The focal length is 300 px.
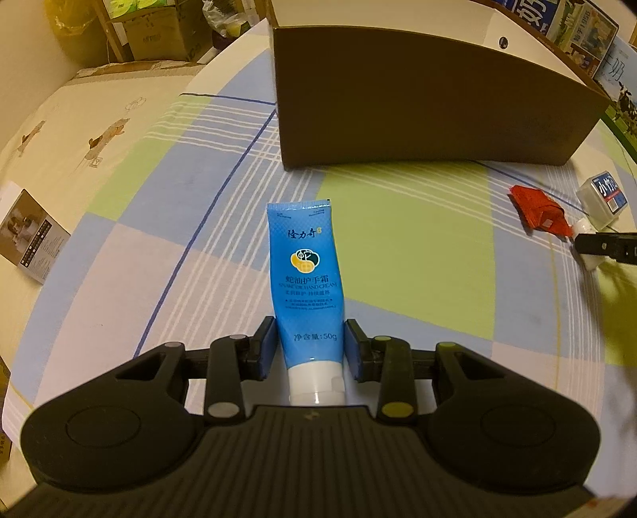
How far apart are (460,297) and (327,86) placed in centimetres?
16.5

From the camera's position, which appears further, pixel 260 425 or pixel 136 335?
pixel 136 335

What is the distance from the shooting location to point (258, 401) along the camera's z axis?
15.1 centimetres

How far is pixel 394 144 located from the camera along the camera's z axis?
22.0 cm

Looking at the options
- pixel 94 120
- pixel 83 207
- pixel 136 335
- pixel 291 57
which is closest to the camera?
pixel 291 57

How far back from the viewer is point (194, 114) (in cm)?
27.0

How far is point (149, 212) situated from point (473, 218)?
26.4 centimetres

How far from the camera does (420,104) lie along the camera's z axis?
183mm

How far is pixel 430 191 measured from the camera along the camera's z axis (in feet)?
0.754

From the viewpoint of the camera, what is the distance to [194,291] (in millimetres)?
183

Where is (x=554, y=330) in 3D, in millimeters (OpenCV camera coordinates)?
(195, 62, 172)

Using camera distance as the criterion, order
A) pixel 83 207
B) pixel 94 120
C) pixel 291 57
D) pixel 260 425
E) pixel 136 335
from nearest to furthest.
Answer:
1. pixel 260 425
2. pixel 291 57
3. pixel 136 335
4. pixel 83 207
5. pixel 94 120

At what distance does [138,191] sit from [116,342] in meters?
0.130

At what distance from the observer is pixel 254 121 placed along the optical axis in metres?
0.263

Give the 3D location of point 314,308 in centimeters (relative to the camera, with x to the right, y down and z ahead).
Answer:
(0.1, 2.9, 15.5)

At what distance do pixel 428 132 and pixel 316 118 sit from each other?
93 millimetres

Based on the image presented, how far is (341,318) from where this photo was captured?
0.156 metres

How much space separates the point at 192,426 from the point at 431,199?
22.7 cm

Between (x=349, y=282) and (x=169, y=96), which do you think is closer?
(x=349, y=282)

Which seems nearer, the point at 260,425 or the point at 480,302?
the point at 260,425

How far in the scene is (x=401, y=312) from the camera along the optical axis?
18.1cm

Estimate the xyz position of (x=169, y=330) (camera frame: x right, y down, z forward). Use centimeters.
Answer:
(-9.0, 4.9, 16.9)

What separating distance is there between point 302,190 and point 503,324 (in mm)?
181
